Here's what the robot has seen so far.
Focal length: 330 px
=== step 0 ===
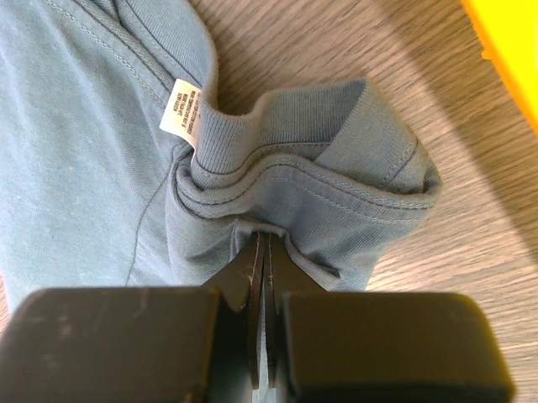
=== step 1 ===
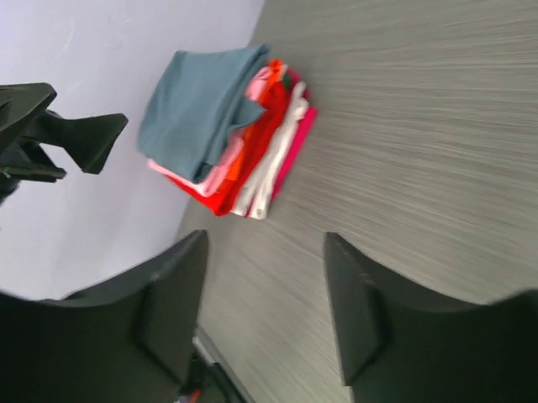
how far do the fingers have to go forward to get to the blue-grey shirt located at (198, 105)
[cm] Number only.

34.1

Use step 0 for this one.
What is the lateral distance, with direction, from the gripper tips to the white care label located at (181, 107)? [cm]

left 3.3

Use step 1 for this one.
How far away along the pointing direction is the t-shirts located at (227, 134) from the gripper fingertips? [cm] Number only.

26.8

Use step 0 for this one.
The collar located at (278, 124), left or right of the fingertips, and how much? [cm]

right 0.6

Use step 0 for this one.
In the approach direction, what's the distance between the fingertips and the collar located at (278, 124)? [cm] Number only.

2.2

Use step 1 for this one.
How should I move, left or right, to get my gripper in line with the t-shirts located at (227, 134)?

left

